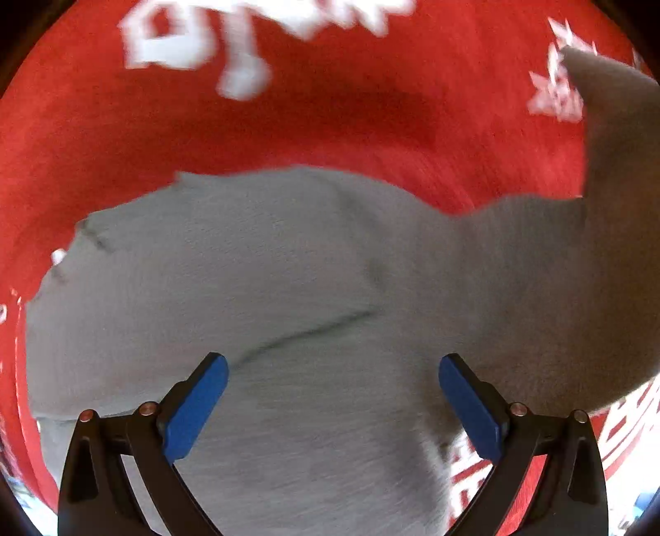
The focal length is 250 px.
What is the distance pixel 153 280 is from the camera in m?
0.163

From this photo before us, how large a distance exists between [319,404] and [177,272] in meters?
0.135

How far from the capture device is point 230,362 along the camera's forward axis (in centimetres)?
13.9

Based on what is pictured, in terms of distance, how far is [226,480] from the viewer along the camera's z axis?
0.359ft

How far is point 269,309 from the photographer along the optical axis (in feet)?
0.505

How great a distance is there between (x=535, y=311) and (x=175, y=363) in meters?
0.272

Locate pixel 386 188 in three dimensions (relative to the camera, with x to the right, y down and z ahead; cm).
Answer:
(4.3, -7.4, 19.2)

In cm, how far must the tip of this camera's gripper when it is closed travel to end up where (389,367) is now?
3.9

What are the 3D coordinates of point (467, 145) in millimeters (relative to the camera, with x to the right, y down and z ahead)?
(136, -137, 205)

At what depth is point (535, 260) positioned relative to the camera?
0.577 ft

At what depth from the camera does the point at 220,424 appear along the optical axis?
0.124m

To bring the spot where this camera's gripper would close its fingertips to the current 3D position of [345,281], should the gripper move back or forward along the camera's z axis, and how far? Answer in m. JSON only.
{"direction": "forward", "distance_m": 0.031}

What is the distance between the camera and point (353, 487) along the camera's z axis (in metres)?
0.113

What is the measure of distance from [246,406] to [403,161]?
22.8 cm

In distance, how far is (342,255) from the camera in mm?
169

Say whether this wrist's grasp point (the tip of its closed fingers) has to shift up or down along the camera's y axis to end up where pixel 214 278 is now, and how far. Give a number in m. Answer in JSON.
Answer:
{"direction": "up", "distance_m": 0.036}

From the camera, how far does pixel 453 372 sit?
0.092 metres

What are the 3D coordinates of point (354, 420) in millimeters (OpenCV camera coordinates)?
(12, 79, 129)

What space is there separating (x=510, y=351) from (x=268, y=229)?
0.652 ft

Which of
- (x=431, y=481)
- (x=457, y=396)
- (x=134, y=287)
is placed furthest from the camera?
(x=134, y=287)

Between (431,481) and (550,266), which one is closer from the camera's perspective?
(431,481)

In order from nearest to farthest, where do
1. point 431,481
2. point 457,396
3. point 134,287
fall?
point 457,396
point 431,481
point 134,287

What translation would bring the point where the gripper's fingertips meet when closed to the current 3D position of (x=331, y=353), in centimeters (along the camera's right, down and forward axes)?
(-0.1, 0.8, 1.4)

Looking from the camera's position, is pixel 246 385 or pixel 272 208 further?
pixel 272 208

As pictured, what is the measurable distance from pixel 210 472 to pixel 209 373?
0.087 meters

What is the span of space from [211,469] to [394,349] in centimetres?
13.9
